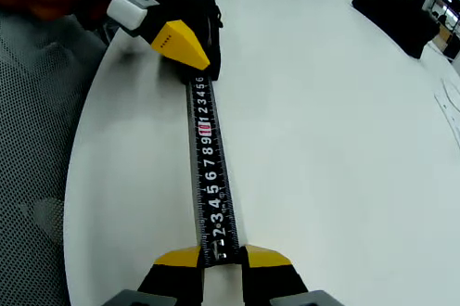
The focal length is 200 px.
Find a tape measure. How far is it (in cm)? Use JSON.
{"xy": [214, 216], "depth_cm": 12.2}
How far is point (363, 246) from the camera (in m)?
0.115
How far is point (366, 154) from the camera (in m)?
0.149
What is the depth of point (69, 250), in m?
0.123
